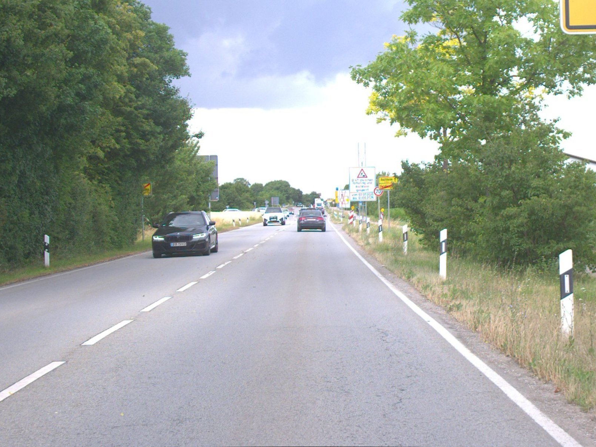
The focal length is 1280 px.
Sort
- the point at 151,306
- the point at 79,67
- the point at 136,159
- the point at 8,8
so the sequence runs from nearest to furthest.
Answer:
the point at 151,306 < the point at 8,8 < the point at 79,67 < the point at 136,159

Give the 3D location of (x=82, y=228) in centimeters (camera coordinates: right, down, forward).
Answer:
(-692, 17, 4103)

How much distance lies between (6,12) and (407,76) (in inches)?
339

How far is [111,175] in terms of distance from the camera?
46212 mm

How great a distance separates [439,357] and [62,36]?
19.6m

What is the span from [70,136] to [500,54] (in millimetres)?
14118

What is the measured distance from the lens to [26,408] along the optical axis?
382 inches

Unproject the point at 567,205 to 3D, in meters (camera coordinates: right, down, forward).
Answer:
(4.88, -0.32, 23.05)

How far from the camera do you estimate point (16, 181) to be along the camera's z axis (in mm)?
32098

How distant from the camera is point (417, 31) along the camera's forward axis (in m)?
28.4

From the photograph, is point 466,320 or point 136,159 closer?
point 466,320

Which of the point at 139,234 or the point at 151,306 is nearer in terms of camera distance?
the point at 151,306

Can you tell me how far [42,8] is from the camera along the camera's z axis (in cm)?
2711

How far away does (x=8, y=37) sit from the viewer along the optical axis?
26.2m

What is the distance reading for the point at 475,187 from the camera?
29.6m

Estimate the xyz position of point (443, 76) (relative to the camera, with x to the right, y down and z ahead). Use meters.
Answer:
(2.98, -3.00, 26.13)

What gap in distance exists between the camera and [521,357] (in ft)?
40.2

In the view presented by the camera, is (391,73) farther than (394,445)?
Yes

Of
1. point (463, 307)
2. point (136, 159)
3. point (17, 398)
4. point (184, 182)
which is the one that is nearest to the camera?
point (17, 398)

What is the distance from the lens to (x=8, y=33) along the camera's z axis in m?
26.7

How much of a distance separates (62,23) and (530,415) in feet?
71.7

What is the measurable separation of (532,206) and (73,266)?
15665 millimetres

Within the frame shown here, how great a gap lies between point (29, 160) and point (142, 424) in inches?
1009
